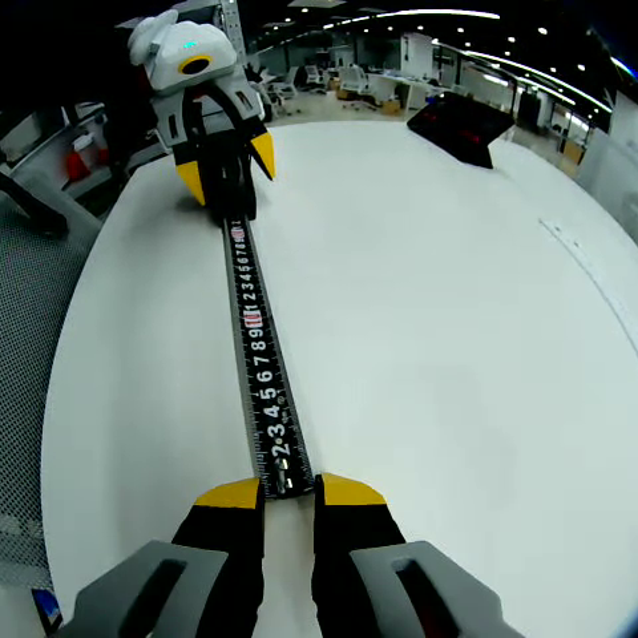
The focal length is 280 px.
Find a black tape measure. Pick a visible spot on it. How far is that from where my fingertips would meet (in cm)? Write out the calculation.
Where the fingertips would meet: pixel (300, 466), depth ≈ 12.5 cm
Black tape measure: pixel (285, 472), depth ≈ 11.5 cm
Forward = object depth - fingertip depth = 11.5 - 12.5 = -1.0 cm
Right of the fingertips ≈ -0.7 cm
Down from the fingertips ≈ -0.2 cm
Straight-line distance = sqrt(forward^2 + right^2 + down^2) = sqrt((-1.0)^2 + (-0.7)^2 + (-0.2)^2) = 1.2 cm
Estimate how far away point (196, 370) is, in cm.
16.9
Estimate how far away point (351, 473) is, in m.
0.129
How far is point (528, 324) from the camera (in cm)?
16.6
